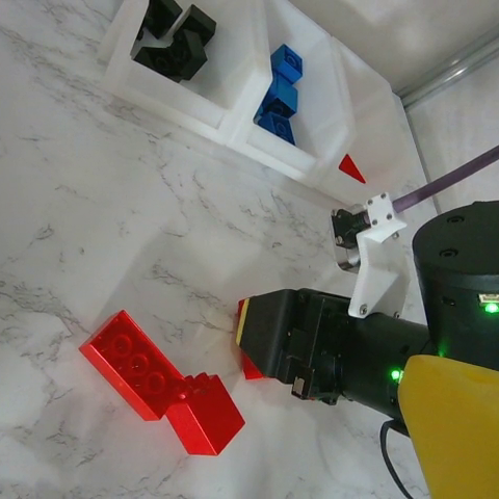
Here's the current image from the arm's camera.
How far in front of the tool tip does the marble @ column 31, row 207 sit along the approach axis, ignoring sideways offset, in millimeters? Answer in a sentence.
In the gripper's forward direction, the gap from the tips to the marble @ column 31, row 207 measures 176 mm.
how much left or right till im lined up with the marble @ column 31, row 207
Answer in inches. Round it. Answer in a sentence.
The lateral move that lines the hand up with the marble @ column 31, row 207 is 4 in to the left.
